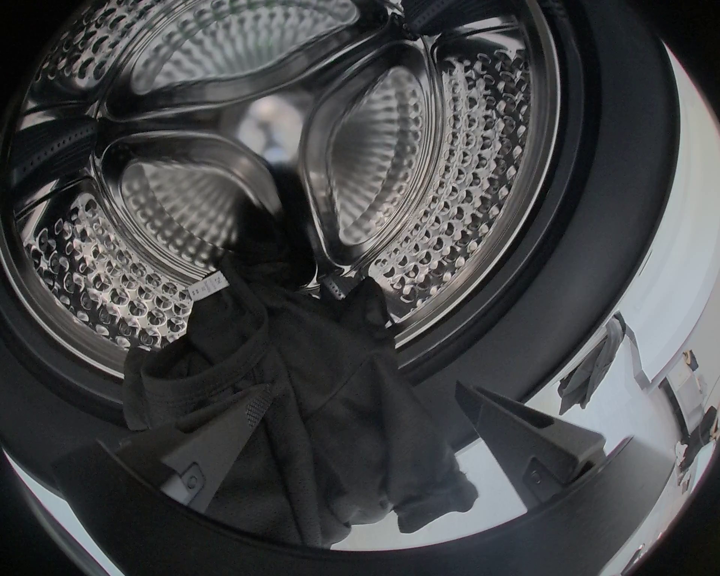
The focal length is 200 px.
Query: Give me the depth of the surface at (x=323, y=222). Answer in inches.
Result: About 10.6in
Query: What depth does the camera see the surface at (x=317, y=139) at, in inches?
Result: About 7.5in
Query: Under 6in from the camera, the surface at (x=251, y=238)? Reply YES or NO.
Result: NO
